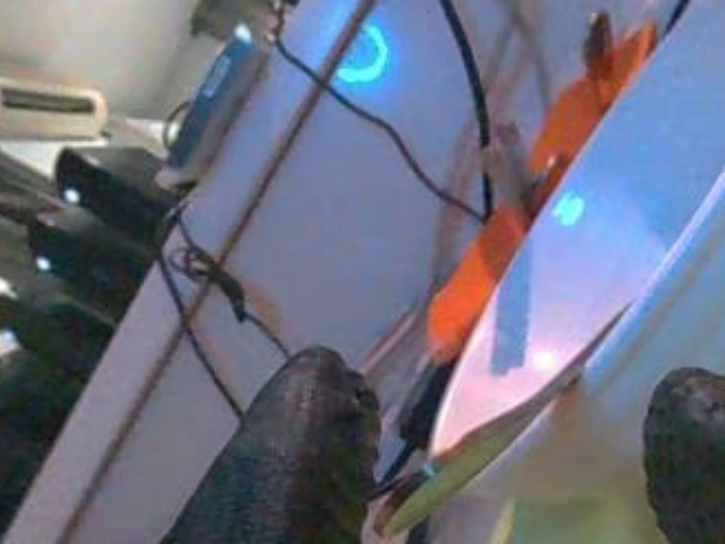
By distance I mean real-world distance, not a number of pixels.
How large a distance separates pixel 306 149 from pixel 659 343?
50.2 centimetres

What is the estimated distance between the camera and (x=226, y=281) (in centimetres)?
63.9

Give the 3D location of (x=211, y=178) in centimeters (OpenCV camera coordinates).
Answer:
(-10.2, -6.3, 63.1)

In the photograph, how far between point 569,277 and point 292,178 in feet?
1.188

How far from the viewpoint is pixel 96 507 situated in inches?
27.52

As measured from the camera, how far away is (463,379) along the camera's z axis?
278 millimetres

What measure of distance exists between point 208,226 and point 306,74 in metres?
0.125

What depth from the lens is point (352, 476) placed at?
83 millimetres

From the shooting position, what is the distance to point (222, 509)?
7.1 centimetres

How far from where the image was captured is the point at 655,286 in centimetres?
13.2

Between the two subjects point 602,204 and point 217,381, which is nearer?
point 602,204

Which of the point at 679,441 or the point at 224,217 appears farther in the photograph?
the point at 224,217

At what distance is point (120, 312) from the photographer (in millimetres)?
731

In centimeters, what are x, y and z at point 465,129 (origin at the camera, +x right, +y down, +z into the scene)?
(7.0, -9.5, 60.6)

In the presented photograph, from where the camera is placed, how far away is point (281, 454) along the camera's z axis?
77 mm

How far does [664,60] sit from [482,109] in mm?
320

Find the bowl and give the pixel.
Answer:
[715, 242]

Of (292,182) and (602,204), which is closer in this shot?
(602,204)
